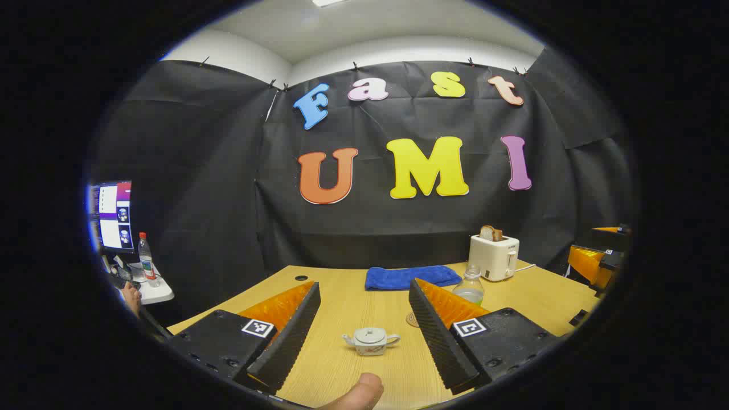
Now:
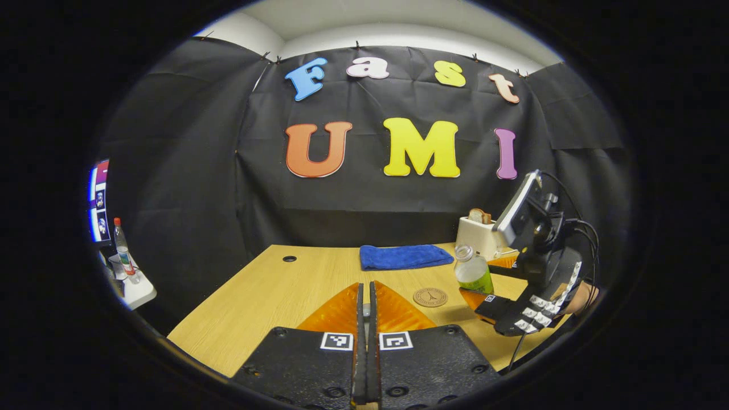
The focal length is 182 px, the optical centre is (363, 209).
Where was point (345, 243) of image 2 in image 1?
[357, 265]
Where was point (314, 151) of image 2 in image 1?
[324, 178]
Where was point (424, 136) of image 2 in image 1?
[427, 155]
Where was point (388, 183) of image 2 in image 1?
[396, 206]
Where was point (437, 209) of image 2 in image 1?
[446, 229]
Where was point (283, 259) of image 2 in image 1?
[296, 278]
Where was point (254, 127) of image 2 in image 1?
[269, 157]
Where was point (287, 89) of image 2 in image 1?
[297, 117]
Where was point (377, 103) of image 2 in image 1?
[379, 126]
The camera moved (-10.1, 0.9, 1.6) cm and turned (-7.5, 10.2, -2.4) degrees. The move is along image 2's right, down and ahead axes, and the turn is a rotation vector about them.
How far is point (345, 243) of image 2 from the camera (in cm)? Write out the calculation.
Match in image 1: (357, 265)
Lens distortion: too large to triangulate
Depth by eye ~ 77.0 cm
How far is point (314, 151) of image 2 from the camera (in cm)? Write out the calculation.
Match in image 1: (324, 178)
Lens distortion: too large to triangulate
Depth by eye ~ 75.8 cm
